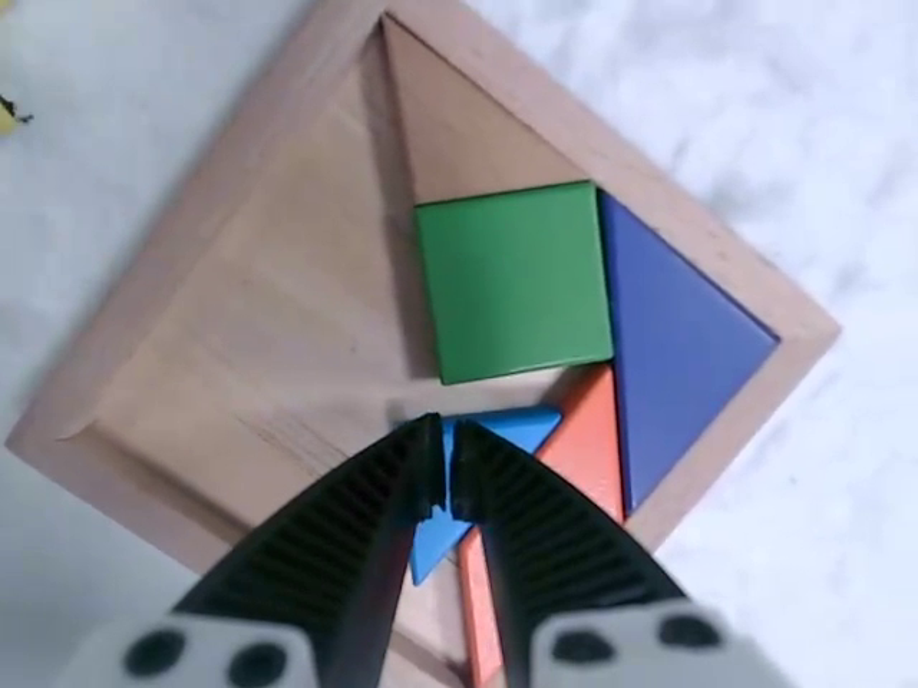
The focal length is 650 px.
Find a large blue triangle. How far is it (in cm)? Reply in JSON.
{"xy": [690, 347], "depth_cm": 12.9}
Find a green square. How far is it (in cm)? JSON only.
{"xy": [514, 271], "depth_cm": 12.3}
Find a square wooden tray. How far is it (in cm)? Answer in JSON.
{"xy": [256, 347], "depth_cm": 13.1}
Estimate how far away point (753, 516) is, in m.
0.147
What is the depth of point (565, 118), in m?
0.122
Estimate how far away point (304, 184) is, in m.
0.125
